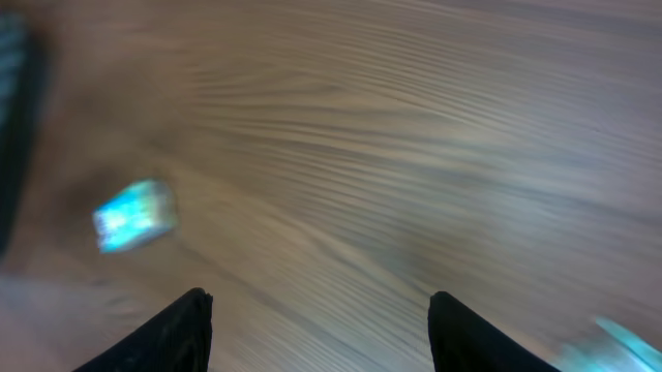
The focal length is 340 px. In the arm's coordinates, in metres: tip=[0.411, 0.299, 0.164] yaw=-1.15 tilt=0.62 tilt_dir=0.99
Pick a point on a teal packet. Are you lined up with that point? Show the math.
Teal packet: at (134, 217)
Going straight down, the gripper lands at: (409, 249)
Error right in the image ~ -0.261 m
Error up in the image ~ 0.021 m
Image right, in the arm's axes = (cos(yaw), sin(yaw)) = (cos(-1.15), sin(-1.15)) = (0.408, -0.913)
Image up, in the arm's axes = (-sin(yaw), cos(yaw)) = (0.913, 0.408)
Move = error right * image right + error up * image up = -0.261 * (0.408, -0.913) + 0.021 * (0.913, 0.408) = (-0.087, 0.247) m
New position = tip + move = (0.411, 0.299) + (-0.087, 0.247) = (0.324, 0.546) m
Distance to move = sqrt((-0.087)**2 + 0.247**2) = 0.262 m
Lined up (within 0.02 m)? 0.262 >= 0.02, so no
